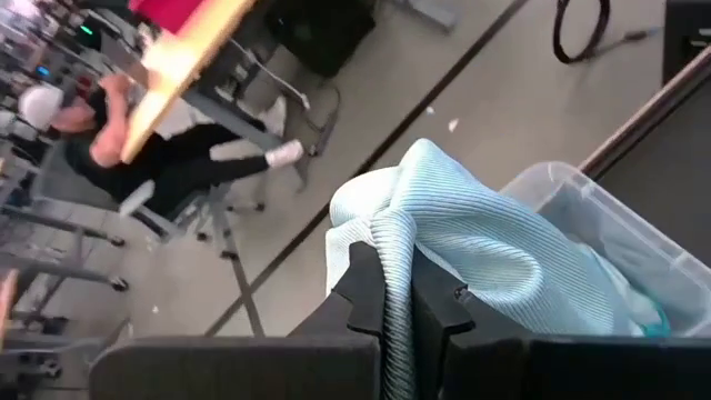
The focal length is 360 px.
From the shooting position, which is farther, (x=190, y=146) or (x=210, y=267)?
(x=210, y=267)

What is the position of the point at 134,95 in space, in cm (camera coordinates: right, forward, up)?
(-115.4, 184.1, 56.2)

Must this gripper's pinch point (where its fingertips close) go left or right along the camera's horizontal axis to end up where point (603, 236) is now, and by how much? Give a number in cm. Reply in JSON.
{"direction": "right", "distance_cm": 21.4}

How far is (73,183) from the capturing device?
1.82 metres

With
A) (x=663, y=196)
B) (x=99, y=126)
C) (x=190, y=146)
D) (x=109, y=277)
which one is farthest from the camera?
(x=109, y=277)

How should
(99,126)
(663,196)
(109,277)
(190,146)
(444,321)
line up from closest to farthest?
(444,321)
(663,196)
(99,126)
(190,146)
(109,277)

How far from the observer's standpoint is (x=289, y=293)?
1.92m

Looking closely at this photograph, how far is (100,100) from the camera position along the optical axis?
1871 millimetres

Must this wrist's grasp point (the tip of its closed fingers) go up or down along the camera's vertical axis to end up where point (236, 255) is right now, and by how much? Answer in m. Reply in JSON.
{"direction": "down", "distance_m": 0.312}

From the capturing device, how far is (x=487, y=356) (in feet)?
0.16

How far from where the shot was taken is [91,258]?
346.0 centimetres

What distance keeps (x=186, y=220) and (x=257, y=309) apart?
676mm

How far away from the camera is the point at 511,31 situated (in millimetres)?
1658

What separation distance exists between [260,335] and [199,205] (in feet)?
2.73

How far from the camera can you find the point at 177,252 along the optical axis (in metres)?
2.79

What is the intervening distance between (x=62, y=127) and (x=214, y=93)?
2.813 feet

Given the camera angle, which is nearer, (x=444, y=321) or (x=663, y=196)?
(x=444, y=321)

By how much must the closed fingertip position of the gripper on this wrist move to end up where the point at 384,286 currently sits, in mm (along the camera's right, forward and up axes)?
(-4, -31, 1)

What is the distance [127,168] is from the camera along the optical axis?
5.783 feet

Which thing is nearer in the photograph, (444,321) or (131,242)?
(444,321)

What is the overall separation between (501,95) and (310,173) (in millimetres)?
1137

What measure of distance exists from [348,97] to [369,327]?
2.26m

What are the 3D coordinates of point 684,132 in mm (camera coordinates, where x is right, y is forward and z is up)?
(382, 416, 83)

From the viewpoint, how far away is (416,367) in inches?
3.17

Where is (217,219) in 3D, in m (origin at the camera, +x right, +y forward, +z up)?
(-0.979, 2.490, -0.108)

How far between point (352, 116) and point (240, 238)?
1.08 metres

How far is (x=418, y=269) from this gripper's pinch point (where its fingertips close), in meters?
0.02
